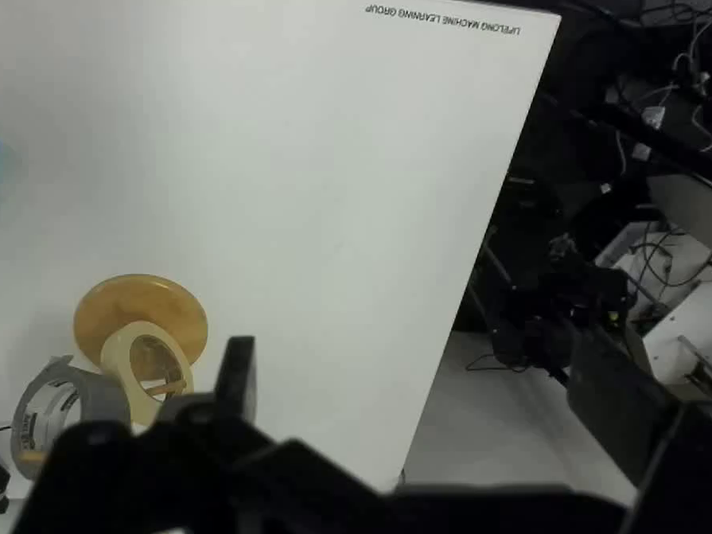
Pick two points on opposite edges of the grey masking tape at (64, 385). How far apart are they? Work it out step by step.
True size ≈ 11.0 cm
Opposite edges: (11, 436), (117, 378)
Apparent size = √((117 - 11)² + (436 - 378)²) = 121 px
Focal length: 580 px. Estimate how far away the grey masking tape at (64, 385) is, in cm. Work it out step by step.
Distance from the camera = focal length × true size / apparent size = 580 × 11.0 / 121 = 52.7 cm
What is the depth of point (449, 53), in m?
0.583
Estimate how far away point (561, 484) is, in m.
1.112
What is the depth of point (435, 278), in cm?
73.4
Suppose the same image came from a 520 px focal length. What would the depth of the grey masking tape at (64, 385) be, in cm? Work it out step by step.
Distance from the camera = focal length × true size / apparent size = 520 × 11.0 / 121 = 47.3 cm
